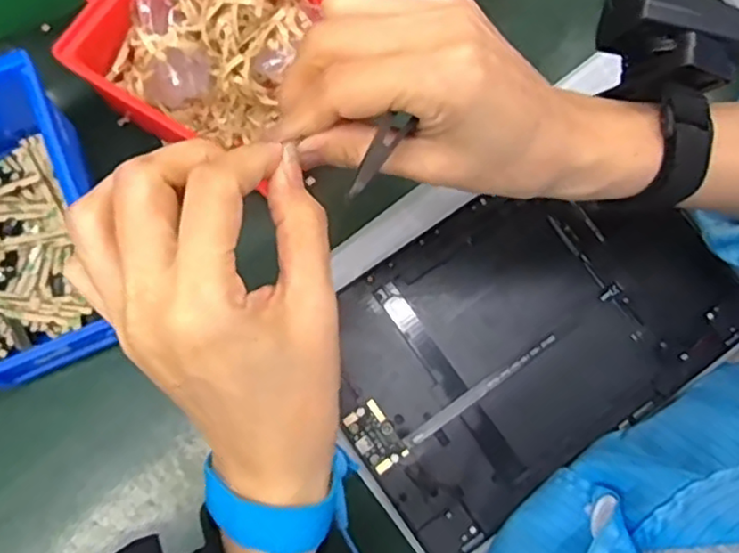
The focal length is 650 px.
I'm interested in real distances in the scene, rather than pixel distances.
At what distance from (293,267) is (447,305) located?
163 millimetres

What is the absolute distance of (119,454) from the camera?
359 millimetres

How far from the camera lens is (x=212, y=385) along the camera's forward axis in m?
0.214

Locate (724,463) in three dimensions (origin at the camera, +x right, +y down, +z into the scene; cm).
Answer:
(14.5, 7.7, 26.3)

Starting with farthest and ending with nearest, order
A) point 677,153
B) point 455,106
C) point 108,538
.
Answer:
point 108,538 > point 677,153 > point 455,106

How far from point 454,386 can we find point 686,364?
0.134 m

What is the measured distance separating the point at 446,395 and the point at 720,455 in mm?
142

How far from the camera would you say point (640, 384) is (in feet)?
1.204

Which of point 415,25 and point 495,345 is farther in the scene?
point 495,345

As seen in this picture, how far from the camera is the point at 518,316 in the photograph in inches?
14.67

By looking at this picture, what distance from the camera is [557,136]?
0.253 meters

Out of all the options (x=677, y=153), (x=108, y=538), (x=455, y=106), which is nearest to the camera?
(x=455, y=106)

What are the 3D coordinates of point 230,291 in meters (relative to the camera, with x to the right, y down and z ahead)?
(-0.044, 0.005, 0.209)

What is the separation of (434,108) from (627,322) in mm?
211

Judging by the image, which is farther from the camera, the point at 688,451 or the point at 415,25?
the point at 688,451

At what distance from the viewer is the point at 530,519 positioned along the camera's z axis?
0.311 metres

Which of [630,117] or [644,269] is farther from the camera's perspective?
[644,269]

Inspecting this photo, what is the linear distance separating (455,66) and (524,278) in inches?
7.36

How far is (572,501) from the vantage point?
302 mm

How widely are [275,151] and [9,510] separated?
26.2 centimetres

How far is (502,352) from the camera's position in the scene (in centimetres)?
36.5

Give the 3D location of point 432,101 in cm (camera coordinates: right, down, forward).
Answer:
(2.2, -6.0, 22.3)

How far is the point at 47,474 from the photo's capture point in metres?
0.360
